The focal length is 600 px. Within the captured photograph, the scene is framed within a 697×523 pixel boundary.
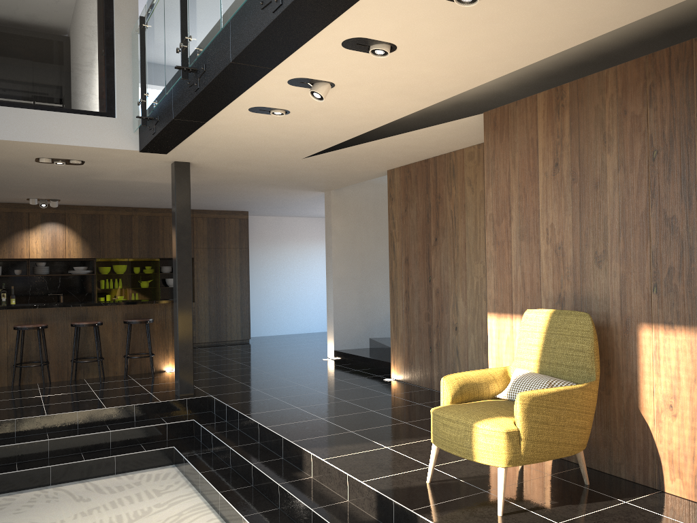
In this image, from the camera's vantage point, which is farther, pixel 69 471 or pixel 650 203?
pixel 69 471

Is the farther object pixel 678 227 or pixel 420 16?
pixel 678 227

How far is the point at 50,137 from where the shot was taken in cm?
589

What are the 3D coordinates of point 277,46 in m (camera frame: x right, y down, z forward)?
(-0.41, -1.28, 3.45)

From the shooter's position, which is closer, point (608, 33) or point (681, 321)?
point (681, 321)

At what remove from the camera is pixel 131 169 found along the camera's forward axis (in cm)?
741

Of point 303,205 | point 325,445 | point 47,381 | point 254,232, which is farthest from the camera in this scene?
point 254,232

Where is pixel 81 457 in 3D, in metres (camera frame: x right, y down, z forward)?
(-2.58, 1.82, 5.83)

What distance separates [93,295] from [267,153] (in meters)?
6.80

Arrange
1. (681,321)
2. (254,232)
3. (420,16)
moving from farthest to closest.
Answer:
1. (254,232)
2. (681,321)
3. (420,16)

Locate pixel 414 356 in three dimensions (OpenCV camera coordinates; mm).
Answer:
(799, 1054, 7339)

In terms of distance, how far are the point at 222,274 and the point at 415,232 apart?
235 inches

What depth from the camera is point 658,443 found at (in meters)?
3.71

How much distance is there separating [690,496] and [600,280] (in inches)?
55.1

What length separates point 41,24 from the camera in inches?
1009

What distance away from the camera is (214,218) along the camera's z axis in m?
12.1

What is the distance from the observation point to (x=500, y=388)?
166 inches

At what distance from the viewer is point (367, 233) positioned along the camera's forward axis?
983cm

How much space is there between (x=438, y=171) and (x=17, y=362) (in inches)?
232

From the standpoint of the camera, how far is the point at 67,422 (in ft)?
20.3

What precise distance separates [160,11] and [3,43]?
2555 centimetres

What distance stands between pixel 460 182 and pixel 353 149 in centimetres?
121

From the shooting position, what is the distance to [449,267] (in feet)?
22.1
